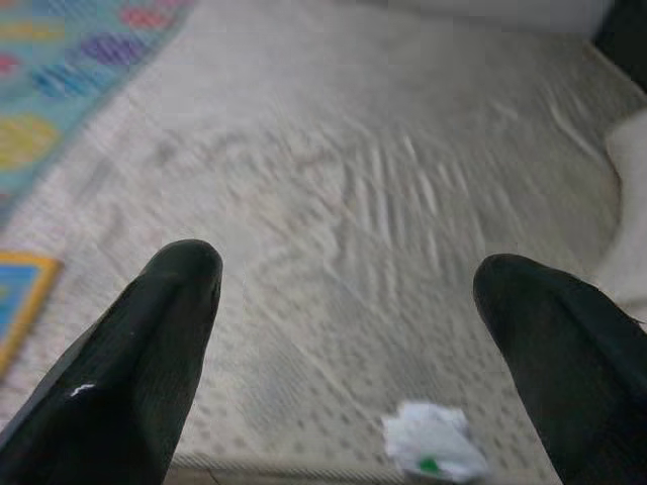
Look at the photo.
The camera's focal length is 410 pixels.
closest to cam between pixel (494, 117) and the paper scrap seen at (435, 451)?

paper scrap seen at (435, 451)

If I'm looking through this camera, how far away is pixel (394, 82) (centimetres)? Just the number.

96.9

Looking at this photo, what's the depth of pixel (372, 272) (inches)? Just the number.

21.6

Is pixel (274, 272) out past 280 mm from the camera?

yes

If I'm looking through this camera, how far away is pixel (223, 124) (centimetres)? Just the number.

74.2

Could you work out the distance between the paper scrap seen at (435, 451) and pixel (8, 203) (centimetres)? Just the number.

59.4

